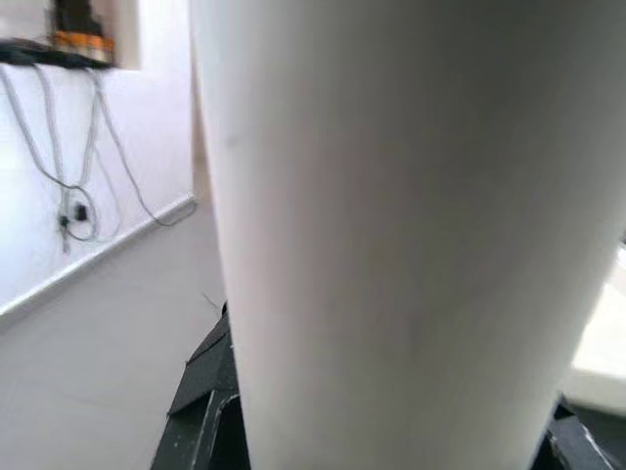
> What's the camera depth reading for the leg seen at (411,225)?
4.7 cm
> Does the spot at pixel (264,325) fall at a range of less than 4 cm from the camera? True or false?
False
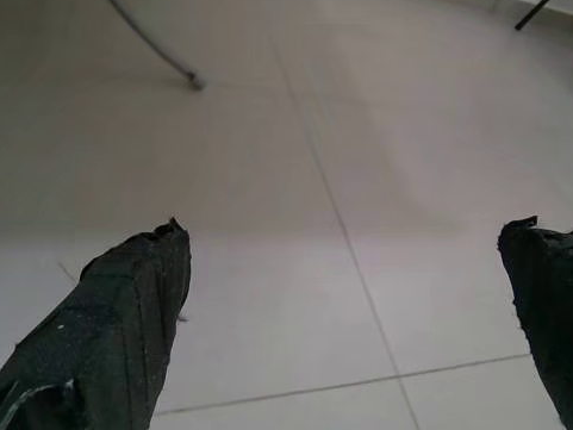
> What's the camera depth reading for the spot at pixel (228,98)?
85.6 cm
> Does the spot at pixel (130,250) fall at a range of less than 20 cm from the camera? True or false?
True
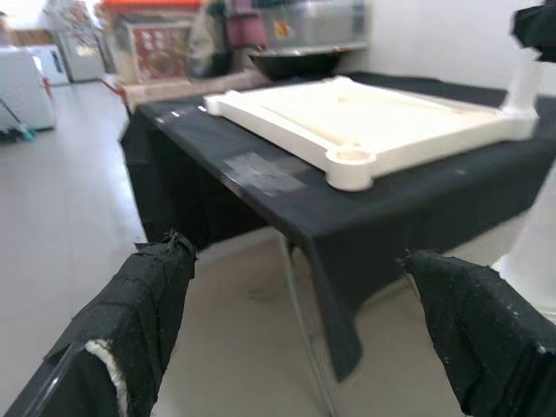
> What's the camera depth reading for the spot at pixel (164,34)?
130.9 cm
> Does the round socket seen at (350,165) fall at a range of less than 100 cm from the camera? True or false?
True
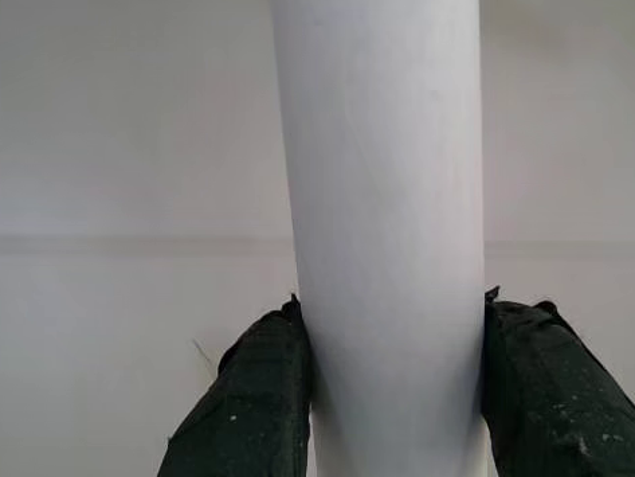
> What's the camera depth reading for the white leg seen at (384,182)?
7.7 cm
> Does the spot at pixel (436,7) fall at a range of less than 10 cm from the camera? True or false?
True
